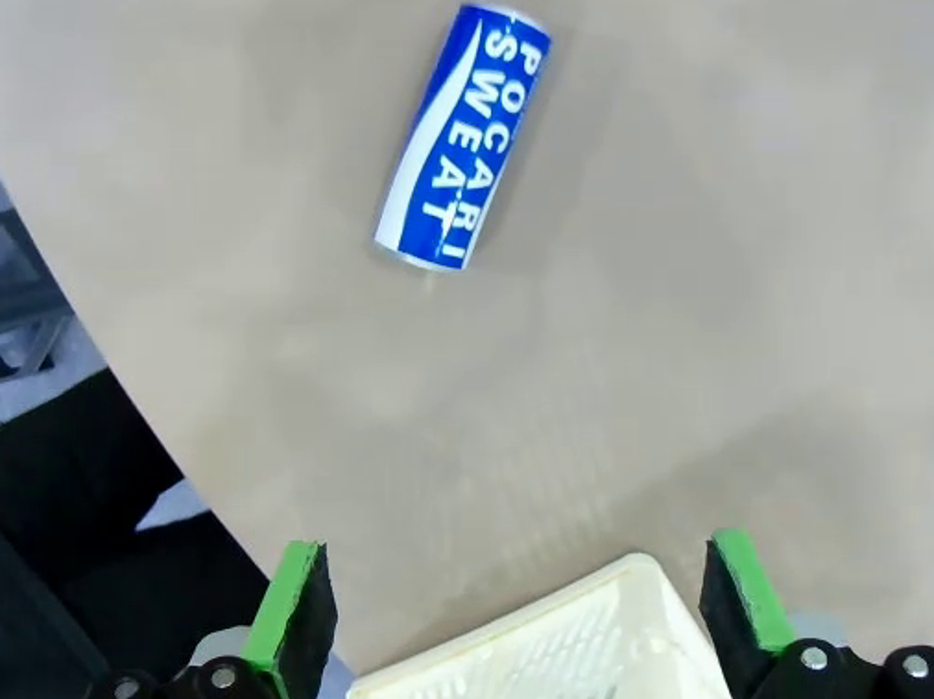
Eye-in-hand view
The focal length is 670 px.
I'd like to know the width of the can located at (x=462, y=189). 5.0 centimetres
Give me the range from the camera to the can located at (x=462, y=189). 31.6 centimetres
